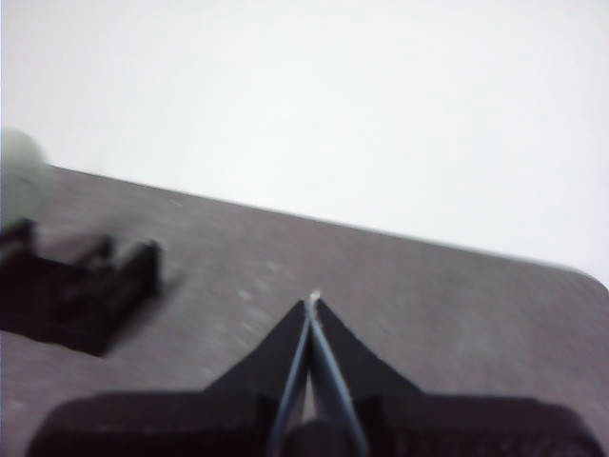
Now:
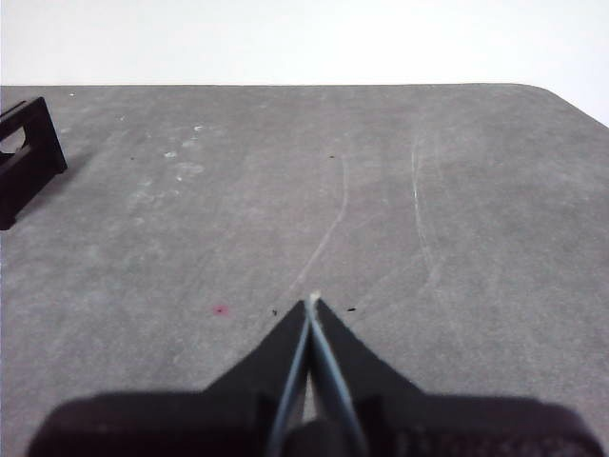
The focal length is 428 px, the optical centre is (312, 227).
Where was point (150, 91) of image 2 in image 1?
[240, 212]
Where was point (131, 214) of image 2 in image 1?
[204, 364]
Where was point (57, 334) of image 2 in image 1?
out of view
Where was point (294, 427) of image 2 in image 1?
on the gripper
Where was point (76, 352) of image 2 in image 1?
out of view
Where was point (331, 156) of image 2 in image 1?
[384, 331]
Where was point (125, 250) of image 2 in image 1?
hidden
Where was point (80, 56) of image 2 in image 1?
[190, 172]
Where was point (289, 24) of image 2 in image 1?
[371, 183]
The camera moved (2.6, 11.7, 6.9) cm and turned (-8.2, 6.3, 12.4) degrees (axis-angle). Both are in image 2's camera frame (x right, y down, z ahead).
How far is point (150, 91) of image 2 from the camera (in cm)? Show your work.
In image 1: (240, 212)
Lens distortion: small
With the camera's turn undone = (240, 212) rotated by (8.2, -6.3, -12.4) degrees = (181, 171)
Disparity in y = 171 − 91 = 80 px
Pixels from centre = 171 − 227 = -56 px
Depth = (focal length × move down − pixels from centre × move ahead) / disparity = (428 × 11.7 − (-56) × 6.9) / 80 = (5007.6 − (-386.4)) / 80 = 5394 / 80 = 67.4 cm
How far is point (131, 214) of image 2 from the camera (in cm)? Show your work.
In image 1: (204, 364)
Lens distortion: small
With the camera's turn undone = (204, 364) rotated by (8.2, -6.3, -12.4) degrees = (184, 327)
Disparity in y = 327 − 214 = 113 px
Pixels from centre = 327 − 227 = 100 px
Depth = (focal length × move down − pixels from centre × move ahead) / disparity = (428 × 11.7 − 100 × 6.9) / 113 = (5007.6 − 690) / 113 = 4317.6 / 113 = 38.2 cm
